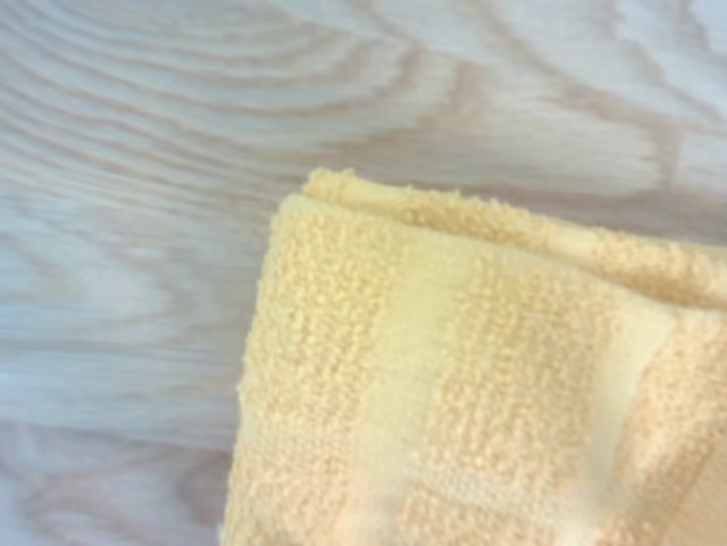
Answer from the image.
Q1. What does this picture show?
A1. A folded yellow terry cloth lies on a pale surface with a wood-grain pattern, seen slightly out of focus.

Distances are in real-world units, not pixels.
Q2. I'd like to know the distance between the point at 595,203 and the point at 693,24. Tell me briefly.
A2. Close to 2.1 in.

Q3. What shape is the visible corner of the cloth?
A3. It is roughly a right angle with a slightly rounded tip.

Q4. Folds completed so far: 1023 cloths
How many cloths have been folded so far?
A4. So far, 1023 cloths have been folded.

Q5. Compared with the point at 693,24, is the point at 34,54 closer to the camera?
A5. yes

Q6. If you stretched a string from the point at 38,67 straight to the counter located at 172,172, how long would it be? Tell me briefly.
A6. About 1.5 in, straight-line.

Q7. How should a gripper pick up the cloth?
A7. Pinch the folded layers together near the corner and lift slowly so they don't come unfolded.

